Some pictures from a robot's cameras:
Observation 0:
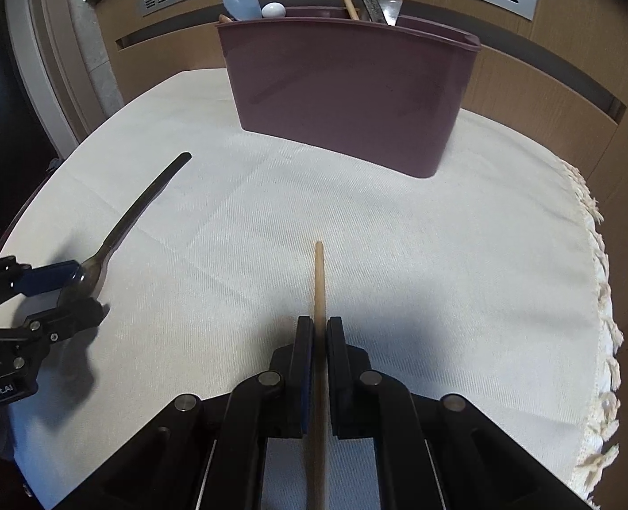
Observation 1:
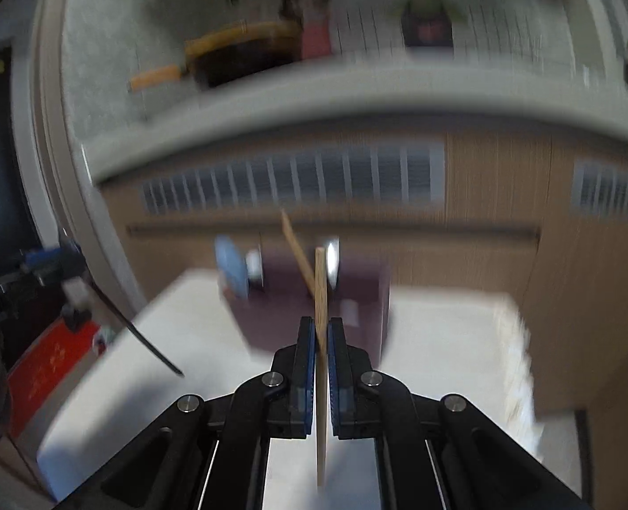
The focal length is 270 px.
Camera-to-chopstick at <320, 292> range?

5.1 inches.

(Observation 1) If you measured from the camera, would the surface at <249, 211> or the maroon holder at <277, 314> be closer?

That's the maroon holder at <277, 314>.

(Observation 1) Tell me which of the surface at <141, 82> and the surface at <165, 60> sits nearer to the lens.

It's the surface at <141, 82>.

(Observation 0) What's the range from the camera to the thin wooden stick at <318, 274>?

Looks like 5.6 inches.

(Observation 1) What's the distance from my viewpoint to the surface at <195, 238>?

20.2 inches, roughly.

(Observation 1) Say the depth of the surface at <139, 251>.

Its depth is about 24.3 inches.

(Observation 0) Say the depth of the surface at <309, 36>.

Its depth is about 5.0 inches.

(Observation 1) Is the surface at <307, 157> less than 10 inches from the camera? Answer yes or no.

no

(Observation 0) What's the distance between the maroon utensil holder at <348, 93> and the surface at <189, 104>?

I get 8.8 inches.

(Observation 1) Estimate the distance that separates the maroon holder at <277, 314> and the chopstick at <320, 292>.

The distance is about 6.1 inches.

